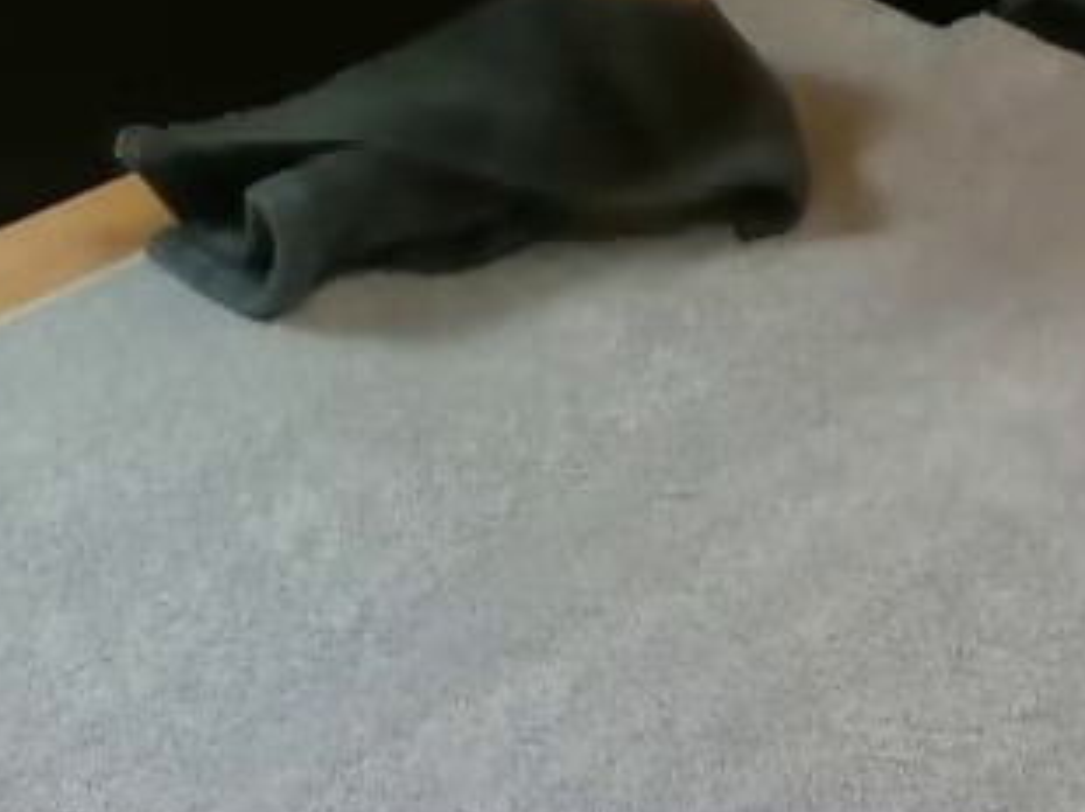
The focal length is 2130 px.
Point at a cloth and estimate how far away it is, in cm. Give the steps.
Position in the image: (568, 113)
Opposite edges: (154, 190), (779, 86)
Apparent size = √((779 − 154)² + (190 − 86)²) = 634 px
Real size ≈ 22.8 cm
Distance from the camera = focal length × real size / apparent size = 2130 × 22.8 / 634 = 76.6 cm
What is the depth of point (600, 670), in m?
0.59
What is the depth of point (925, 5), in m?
0.87
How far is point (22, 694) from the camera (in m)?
0.59
